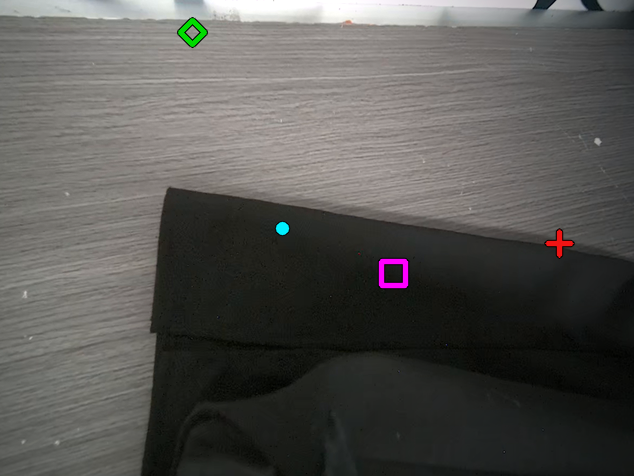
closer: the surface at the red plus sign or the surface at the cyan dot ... surface at the cyan dot
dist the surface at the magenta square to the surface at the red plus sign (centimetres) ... 15.9
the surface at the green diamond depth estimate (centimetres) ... 24.6
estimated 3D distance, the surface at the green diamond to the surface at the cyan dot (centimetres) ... 14.5
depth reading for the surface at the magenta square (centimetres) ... 23.0
